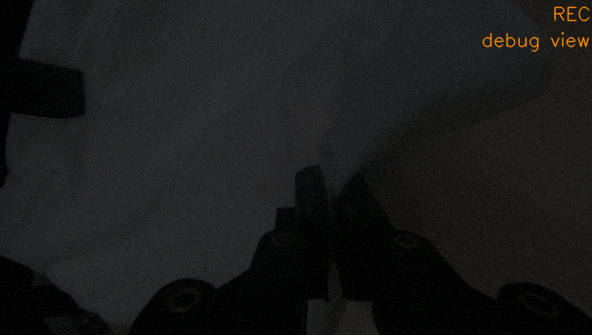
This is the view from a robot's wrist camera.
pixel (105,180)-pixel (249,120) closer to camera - Pixel (249,120).
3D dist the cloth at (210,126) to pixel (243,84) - 25 millimetres.
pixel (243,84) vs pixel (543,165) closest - Pixel (243,84).
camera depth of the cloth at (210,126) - 142 millimetres.
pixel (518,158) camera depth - 234 millimetres.
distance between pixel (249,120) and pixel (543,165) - 229 millimetres.
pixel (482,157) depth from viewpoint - 243 millimetres.
